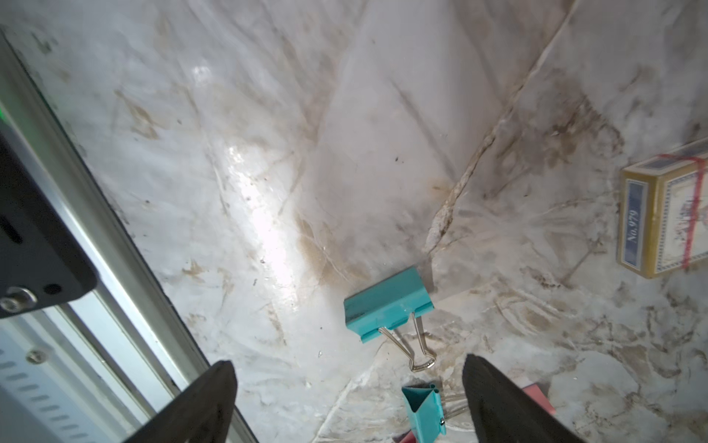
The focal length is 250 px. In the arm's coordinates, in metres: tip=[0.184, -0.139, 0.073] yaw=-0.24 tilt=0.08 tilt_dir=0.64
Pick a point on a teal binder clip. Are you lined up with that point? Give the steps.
Teal binder clip: pixel (379, 309)
Where the gripper would land: (344, 272)
Offset right in the picture: about 0.020 m
Offset up in the picture: about -0.015 m
Picture right, in the arm's axes = (cos(yaw), sin(yaw)) = (cos(-0.24), sin(-0.24)) = (0.971, -0.238)
Picture up, in the arm's axes = (-sin(yaw), cos(yaw)) = (0.238, 0.971)
Move = offset right * picture right + offset up * picture up = 0.020 * (0.971, -0.238) + (-0.015) * (0.238, 0.971) = (0.016, -0.019) m
New position = tip + move = (0.184, -0.139) + (0.016, -0.019) = (0.200, -0.158) m
Length of the move = sqrt(0.016^2 + (-0.019)^2) = 0.025 m
Lined up (within 0.02 m)? 0.025 >= 0.02, so no
